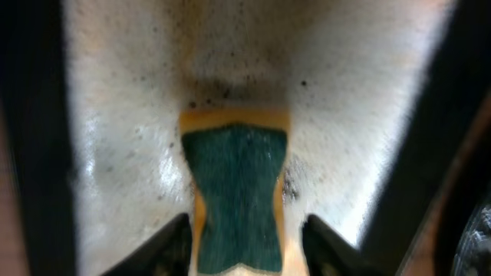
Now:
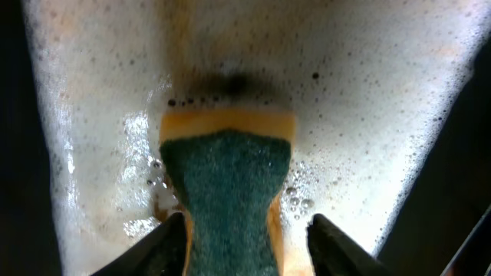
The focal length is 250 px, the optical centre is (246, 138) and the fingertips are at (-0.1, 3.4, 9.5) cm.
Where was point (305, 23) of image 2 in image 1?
[290, 42]
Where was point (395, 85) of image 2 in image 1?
[367, 91]
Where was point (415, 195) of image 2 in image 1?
[391, 186]
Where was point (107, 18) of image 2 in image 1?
[126, 39]
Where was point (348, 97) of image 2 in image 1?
[331, 104]
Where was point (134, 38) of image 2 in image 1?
[146, 58]
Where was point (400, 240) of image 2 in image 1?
[382, 226]
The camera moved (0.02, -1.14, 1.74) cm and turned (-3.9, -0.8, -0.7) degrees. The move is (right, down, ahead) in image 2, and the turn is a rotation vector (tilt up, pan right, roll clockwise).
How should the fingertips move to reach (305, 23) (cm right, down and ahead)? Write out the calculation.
Match in image 1: (290, 42)
Lens distortion: small
Corrected for the turn = (290, 42) rotated by (3.9, 0.8, 0.7) degrees = (296, 22)
Shift in x = 296 − 305 = -9 px, too small to triangulate
Depth ≈ 9.6 cm
Right of the camera = (x − centre x) × depth ÷ focal length = (305 − 246) × 9.6 ÷ 250 = 2.3 cm
Down from the camera = (y − centre y) × depth ÷ focal length = (23 − 138) × 9.6 ÷ 250 = -4.4 cm
From the fingertips = (right, down, depth) − fingertips = (2.3, -4.4, 9.6) − (-0.1, 3.4, 9.5) = (2.4, -7.8, 0.1) cm
Would closing now pinch that exact spot? no
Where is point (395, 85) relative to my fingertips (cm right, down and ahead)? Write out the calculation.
Match in image 1: (367, 91)
Lens distortion: small
Corrected for the turn = (367, 91) rotated by (3.9, 0.8, 0.7) degrees = (374, 74)
Shift in x = 374 − 395 = -21 px
Pixels from centre = 374 − 246 = 128 px
Depth = (focal length × move right − pixels from centre × move ahead) ÷ shift = (250 × 0.02 − 128 × 1.74) ÷ (-21) = (5 − 222.72) ÷ (-21) = -217.72 ÷ (-21) = 10.4 cm
Right of the camera = (x − centre x) × depth ÷ focal length = (395 − 246) × 10.4 ÷ 250 = 6.2 cm
Down from the camera = (y − centre y) × depth ÷ focal length = (85 − 138) × 10.4 ÷ 250 = -2.2 cm
From the fingertips = (right, down, depth) − fingertips = (6.2, -2.2, 10.4) − (-0.1, 3.4, 9.5) = (6.3, -5.6, 0.9) cm
Would closing now pinch that exact spot? no
